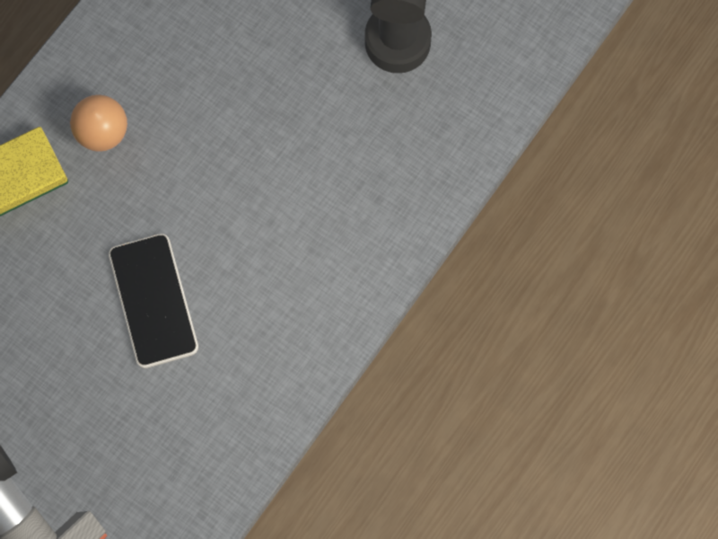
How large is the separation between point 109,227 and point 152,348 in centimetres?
15.9

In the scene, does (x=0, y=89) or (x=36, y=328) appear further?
(x=0, y=89)

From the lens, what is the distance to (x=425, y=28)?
6.527 feet

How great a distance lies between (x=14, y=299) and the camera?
193.2cm

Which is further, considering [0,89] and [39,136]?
[0,89]

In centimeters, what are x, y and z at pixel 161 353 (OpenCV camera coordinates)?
(-22.7, 9.7, 190.5)

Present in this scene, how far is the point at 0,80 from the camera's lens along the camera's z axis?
2924 millimetres

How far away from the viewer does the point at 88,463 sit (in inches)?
73.92

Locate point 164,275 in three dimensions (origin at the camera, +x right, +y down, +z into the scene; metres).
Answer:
(-0.227, 0.007, 1.931)

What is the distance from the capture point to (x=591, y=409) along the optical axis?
275.5 centimetres

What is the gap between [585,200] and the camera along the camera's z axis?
112.52 inches

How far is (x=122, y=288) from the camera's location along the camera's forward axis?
1.927 metres

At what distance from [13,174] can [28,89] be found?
121 millimetres

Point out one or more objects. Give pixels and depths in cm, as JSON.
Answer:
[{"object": "ball", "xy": [98, 123], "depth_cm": 192.5}]

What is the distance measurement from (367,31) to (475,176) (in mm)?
217

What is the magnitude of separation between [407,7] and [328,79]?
0.650 ft

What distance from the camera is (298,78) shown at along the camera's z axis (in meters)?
2.009

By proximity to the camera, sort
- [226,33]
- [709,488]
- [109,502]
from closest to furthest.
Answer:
[109,502]
[226,33]
[709,488]
